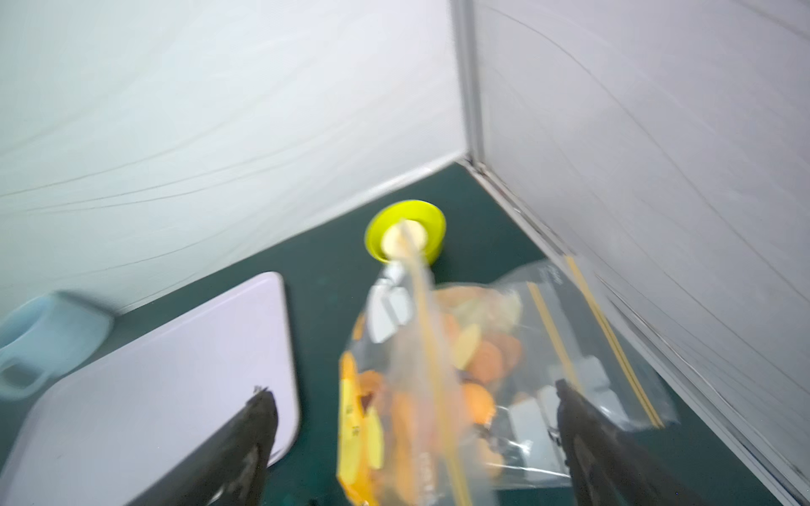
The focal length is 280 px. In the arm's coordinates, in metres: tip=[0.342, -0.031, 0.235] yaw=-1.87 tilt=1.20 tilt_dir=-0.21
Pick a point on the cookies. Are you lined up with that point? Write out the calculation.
Cookies: at (479, 351)
Spot straight below the gripper: (475, 479)
Error right in the picture ≈ 0.021 m
Error up in the picture ≈ 0.103 m
Picture right, in the arm's axes = (cos(yaw), sin(yaw)) = (cos(-1.87), sin(-1.87)) = (-0.295, -0.956)
Picture up, in the arm's axes = (-sin(yaw), cos(yaw)) = (0.956, -0.295)
Move = error right × picture right + error up × picture up = 0.021 × (-0.295, -0.956) + 0.103 × (0.956, -0.295) = (0.092, -0.050) m
New position = tip + move = (0.342, -0.031) + (0.092, -0.050) = (0.434, -0.081) m
Distance to move = √(0.092² + (-0.050)²) = 0.105 m
Lined up (within 0.02 m)? 0.105 ≥ 0.02, so no
